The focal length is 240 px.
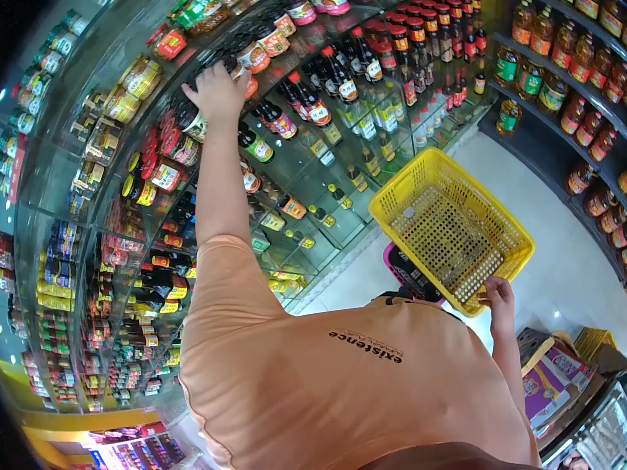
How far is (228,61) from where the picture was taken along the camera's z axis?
42.2cm

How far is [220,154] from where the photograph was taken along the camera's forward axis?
38.1 centimetres

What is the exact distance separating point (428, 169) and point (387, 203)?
0.823 ft

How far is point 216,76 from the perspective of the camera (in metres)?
0.39

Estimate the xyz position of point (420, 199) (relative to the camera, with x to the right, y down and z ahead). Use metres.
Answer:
(0.516, -0.174, 1.080)

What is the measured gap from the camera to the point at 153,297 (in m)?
0.83

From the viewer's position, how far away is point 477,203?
0.77 meters

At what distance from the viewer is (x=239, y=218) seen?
40.0 centimetres

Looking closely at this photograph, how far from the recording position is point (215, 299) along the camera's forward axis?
0.26 meters

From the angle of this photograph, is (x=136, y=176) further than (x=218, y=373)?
Yes

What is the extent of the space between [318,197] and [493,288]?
1.18 meters

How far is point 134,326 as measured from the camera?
958 mm

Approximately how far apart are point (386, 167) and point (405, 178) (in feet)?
1.89

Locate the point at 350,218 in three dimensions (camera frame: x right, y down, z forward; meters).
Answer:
(0.220, -0.098, 1.433)

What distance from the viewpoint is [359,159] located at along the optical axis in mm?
1213

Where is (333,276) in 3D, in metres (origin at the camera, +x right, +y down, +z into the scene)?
(0.140, 0.291, 1.653)

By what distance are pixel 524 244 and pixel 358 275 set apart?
127.8 centimetres

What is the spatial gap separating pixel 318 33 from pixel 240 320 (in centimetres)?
78.5

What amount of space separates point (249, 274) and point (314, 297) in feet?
4.65
